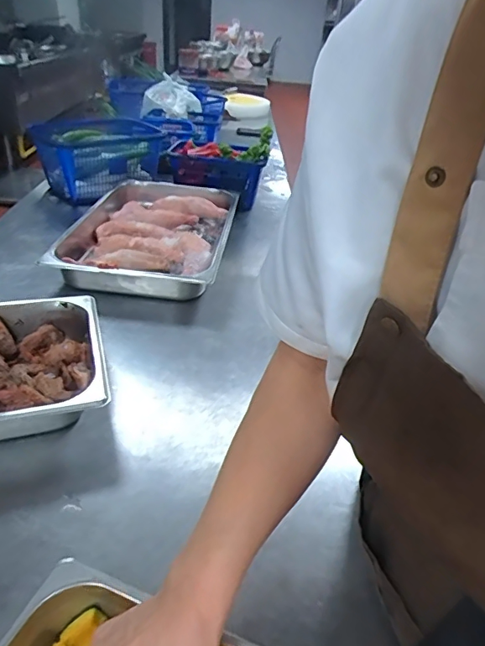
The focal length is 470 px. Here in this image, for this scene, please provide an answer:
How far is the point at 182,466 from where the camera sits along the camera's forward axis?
567mm

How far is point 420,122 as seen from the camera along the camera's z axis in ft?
0.759

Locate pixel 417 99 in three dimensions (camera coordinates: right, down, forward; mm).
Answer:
(85, -108, 229)

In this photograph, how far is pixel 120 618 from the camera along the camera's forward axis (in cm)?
33.8

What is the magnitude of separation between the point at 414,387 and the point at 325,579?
0.331 metres

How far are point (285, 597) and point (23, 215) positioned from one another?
41.33 inches

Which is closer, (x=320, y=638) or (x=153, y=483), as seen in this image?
(x=320, y=638)

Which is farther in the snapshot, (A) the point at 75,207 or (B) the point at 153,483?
(A) the point at 75,207

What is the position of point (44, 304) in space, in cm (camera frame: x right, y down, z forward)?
(-30.9, -2.8, 73.8)

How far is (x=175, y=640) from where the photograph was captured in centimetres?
31.1

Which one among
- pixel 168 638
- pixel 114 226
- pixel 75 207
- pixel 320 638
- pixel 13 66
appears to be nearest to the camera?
pixel 168 638

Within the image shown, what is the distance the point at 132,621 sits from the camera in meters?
0.330

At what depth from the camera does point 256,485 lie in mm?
356

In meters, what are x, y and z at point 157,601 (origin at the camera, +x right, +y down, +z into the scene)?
(-0.061, 0.198, 0.336)

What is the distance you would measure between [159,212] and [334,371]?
91.1cm

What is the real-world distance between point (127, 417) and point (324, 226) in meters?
0.461

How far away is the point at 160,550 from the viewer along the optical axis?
487mm

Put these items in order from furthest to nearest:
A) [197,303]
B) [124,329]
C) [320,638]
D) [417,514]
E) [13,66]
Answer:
[13,66], [197,303], [124,329], [320,638], [417,514]

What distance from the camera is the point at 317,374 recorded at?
0.388 m

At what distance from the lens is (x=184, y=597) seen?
0.324 meters

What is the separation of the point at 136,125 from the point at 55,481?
1.155m

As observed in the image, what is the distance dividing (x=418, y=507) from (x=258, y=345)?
1.774ft

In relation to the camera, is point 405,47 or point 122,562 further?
point 122,562
